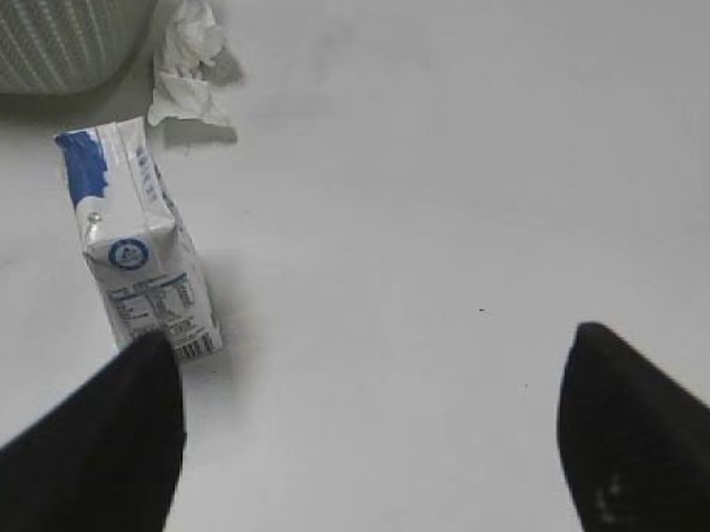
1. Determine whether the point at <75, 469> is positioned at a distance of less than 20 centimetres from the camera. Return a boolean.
true
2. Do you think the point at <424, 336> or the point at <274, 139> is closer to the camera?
the point at <424, 336>
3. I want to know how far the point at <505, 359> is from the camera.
about 36.2 centimetres
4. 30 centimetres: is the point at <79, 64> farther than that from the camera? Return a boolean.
true
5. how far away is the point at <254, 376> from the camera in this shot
about 35.7 centimetres
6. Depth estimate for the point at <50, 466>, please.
about 8.2 centimetres
